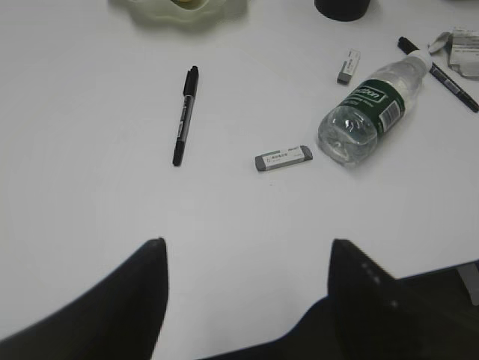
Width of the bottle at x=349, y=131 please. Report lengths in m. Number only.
0.053

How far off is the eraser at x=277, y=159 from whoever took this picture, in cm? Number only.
39.0

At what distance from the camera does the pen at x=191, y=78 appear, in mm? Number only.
440

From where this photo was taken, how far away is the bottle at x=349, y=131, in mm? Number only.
366

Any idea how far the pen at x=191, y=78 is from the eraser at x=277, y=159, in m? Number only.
0.147

